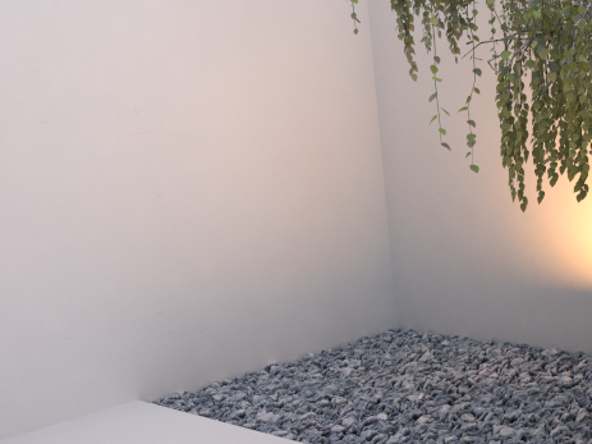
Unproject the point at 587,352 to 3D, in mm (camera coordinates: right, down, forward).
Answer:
(1296, 579, 4606)

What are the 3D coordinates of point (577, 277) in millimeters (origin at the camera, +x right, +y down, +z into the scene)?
(1239, 244, 4596)

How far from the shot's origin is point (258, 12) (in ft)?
16.7

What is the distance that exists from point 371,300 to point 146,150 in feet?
4.76

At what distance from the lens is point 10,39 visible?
4.44 metres

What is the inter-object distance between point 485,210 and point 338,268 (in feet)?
2.72

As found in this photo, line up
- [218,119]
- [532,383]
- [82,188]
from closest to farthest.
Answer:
1. [532,383]
2. [82,188]
3. [218,119]

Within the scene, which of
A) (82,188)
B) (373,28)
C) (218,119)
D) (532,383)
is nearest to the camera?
(532,383)

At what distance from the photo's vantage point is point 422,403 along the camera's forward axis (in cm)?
420

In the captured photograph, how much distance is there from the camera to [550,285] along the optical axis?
186 inches

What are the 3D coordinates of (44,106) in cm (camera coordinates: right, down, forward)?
(-98, -46, 452)

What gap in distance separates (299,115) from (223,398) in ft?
4.60

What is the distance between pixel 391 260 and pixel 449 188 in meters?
0.61

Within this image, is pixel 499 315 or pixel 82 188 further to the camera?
pixel 499 315

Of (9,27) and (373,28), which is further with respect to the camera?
(373,28)

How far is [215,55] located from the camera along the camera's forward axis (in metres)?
4.97

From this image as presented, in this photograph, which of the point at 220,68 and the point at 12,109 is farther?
the point at 220,68

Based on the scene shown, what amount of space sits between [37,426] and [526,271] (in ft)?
7.07

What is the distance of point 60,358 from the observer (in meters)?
4.59

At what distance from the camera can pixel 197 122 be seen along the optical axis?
4.92 m

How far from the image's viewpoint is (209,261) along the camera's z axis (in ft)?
16.3

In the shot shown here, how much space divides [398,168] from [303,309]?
851 mm

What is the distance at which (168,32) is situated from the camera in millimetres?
4831
